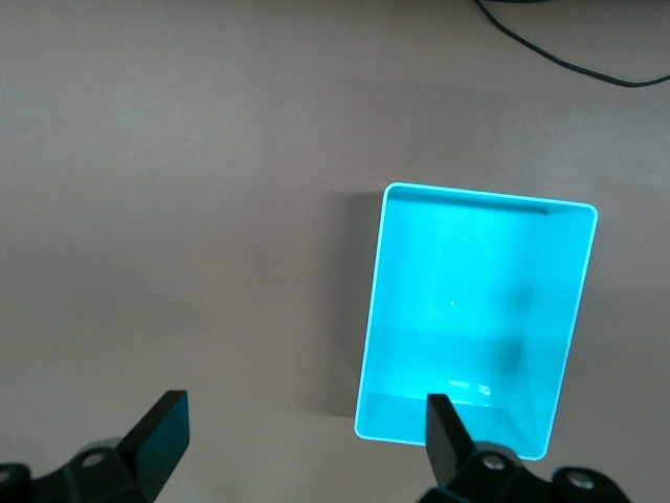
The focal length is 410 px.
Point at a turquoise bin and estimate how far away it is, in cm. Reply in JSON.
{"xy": [479, 271], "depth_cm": 53.9}
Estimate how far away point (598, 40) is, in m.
0.494
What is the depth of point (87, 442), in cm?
61.5
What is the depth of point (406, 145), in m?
0.525
